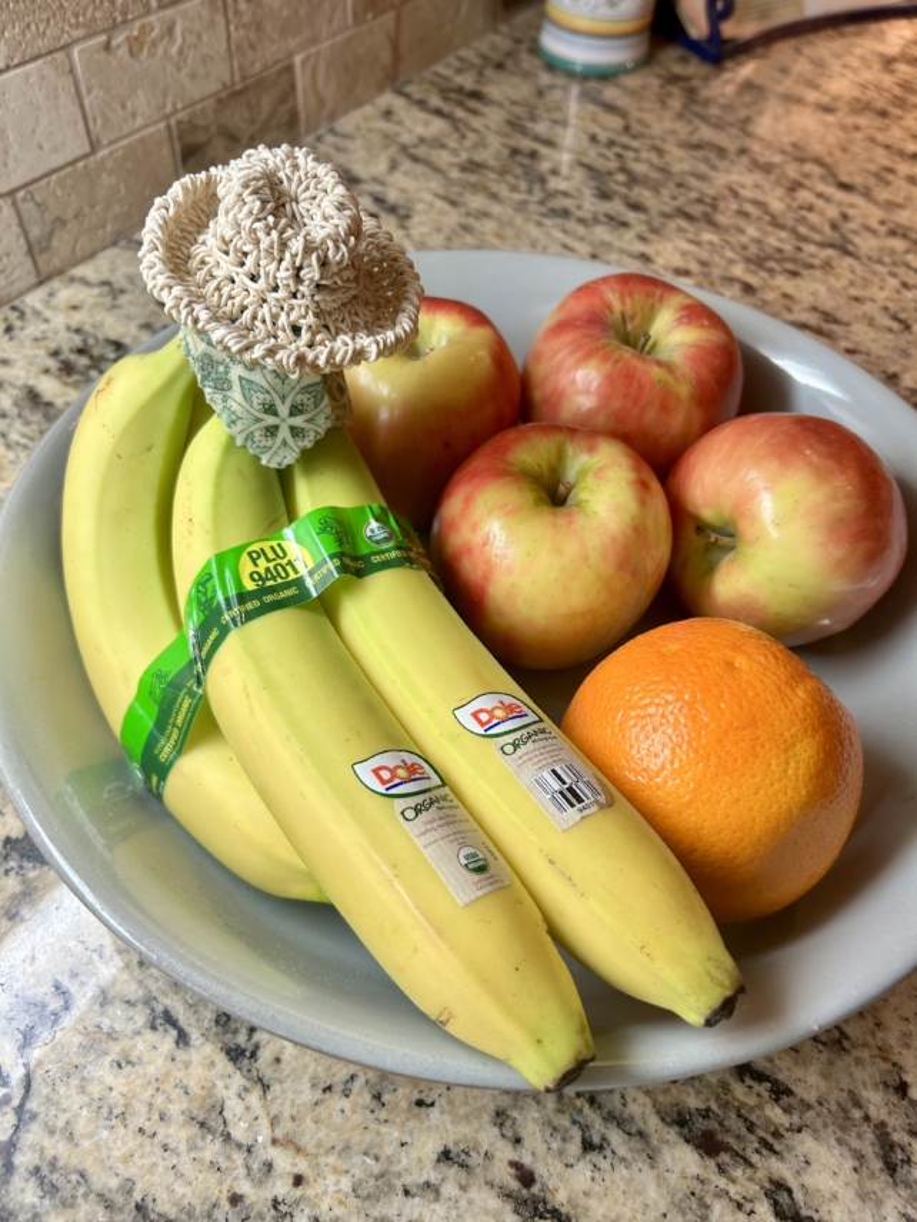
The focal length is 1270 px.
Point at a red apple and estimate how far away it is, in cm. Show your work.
Pixel: (552, 544)
Edge pixels: (509, 661), (592, 433)
Size in pixels = sqrt((592 - 509)**2 + (661 - 433)**2) = 243 px
Actual size ~ 7.6 cm
Distance = focal length * actual size / size in pixels = 1270 * 7.6 / 243 = 39.7 cm
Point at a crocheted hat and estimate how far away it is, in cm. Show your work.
Pixel: (280, 264)
Edge pixels: (152, 210), (414, 321)
Size in pixels = sqrt((414 - 152)**2 + (321 - 210)**2) = 285 px
Actual size ~ 7.8 cm
Distance = focal length * actual size / size in pixels = 1270 * 7.8 / 285 = 34.8 cm
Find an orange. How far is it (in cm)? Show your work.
Pixel: (726, 758)
Edge pixels: (629, 641), (823, 872)
Size in pixels = sqrt((823 - 629)**2 + (872 - 641)**2) = 302 px
Actual size ~ 8.0 cm
Distance = focal length * actual size / size in pixels = 1270 * 8.0 / 302 = 33.6 cm
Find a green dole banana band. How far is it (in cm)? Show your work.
Pixel: (244, 601)
Edge pixels: (122, 735), (376, 504)
Size in pixels = sqrt((376 - 122)**2 + (735 - 504)**2) = 343 px
Actual size ~ 9.6 cm
Distance = focal length * actual size / size in pixels = 1270 * 9.6 / 343 = 35.5 cm
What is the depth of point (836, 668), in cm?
42.6
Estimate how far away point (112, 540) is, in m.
0.383
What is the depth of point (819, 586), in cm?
39.8
